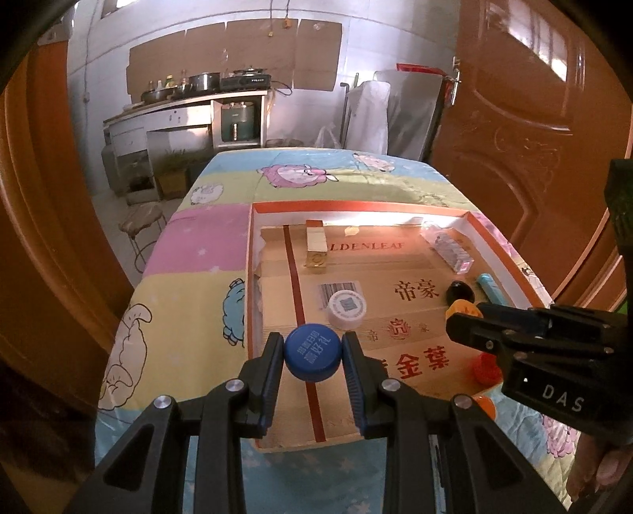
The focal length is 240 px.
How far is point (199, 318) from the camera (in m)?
0.179
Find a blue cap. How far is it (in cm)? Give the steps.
Location: (313, 348)
Edges: (312, 323), (312, 382)
Apparent size = 382 - 323 = 59 px
Real size: about 3.0 cm
Distance from the camera = focal length * real size / apparent size = 240 * 3.0 / 59 = 12.2 cm
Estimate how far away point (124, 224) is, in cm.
89.2
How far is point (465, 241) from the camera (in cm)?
28.6
